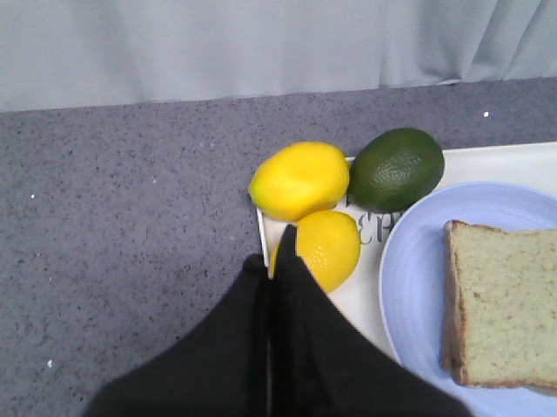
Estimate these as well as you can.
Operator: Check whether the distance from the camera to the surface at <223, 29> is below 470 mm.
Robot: yes
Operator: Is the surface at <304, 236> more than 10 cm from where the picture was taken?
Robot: yes
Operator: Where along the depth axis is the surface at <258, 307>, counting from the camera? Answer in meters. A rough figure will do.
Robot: Maybe 0.10 m.
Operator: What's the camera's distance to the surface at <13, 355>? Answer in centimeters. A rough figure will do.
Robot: 30 cm, roughly.
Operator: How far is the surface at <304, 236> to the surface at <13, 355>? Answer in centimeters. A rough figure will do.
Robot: Straight line: 22 cm.
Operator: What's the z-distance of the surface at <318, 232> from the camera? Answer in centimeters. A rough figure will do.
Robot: Close to 31 cm.
